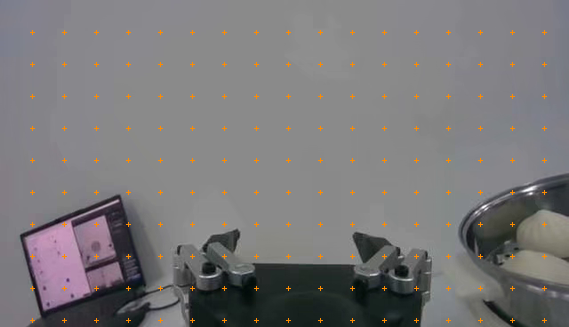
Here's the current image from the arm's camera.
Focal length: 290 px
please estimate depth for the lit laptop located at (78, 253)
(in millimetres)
Approximately 831 mm.
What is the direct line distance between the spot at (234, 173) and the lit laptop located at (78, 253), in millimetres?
Approximately 524 mm.
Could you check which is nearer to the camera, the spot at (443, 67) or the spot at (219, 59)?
The spot at (443, 67).
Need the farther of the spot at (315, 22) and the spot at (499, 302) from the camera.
The spot at (315, 22).
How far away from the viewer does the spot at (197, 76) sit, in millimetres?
Approximately 752 mm.
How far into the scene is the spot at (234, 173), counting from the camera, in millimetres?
Approximately 756 mm.
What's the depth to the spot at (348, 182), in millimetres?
Approximately 699 mm.
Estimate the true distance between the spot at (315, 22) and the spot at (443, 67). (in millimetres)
Approximately 301 mm.
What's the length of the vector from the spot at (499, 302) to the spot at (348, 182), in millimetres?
Approximately 404 mm.
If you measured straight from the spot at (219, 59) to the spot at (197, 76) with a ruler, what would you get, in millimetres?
Approximately 72 mm.
